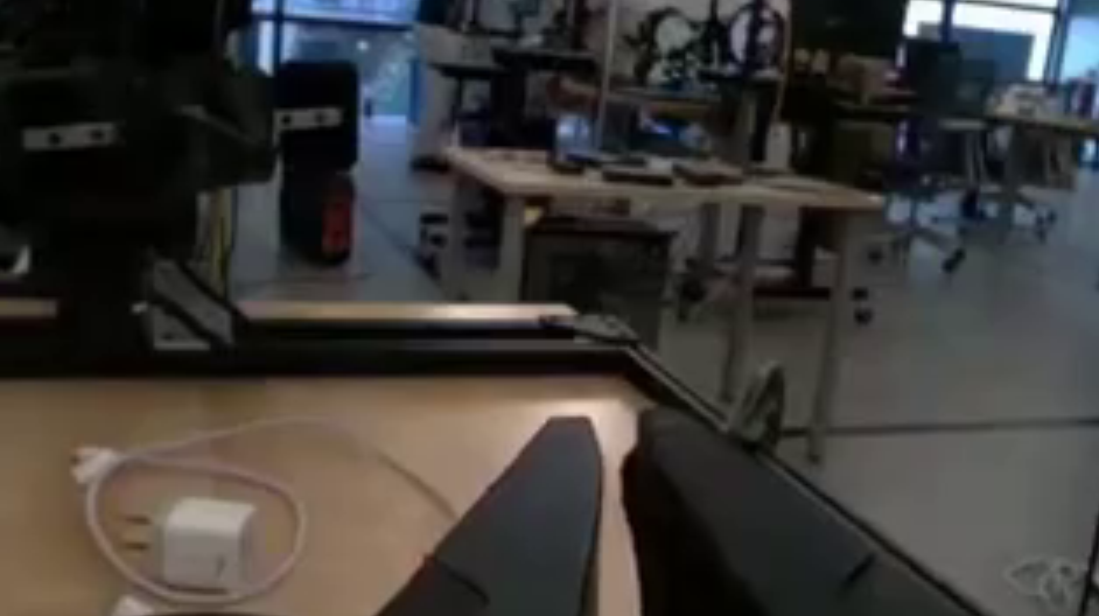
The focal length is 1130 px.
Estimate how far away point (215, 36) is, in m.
0.587
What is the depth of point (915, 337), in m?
4.198
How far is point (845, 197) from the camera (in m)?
2.982
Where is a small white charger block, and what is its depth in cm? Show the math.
Position in the image: (204, 523)
Edges: (197, 590), (209, 500)
Apparent span = sqrt((209 - 197)**2 + (590 - 500)**2) = 91 px
True span ~ 3.9 cm
Depth = focal length * true span / apparent span = 1130 * 3.9 / 91 = 48.4 cm
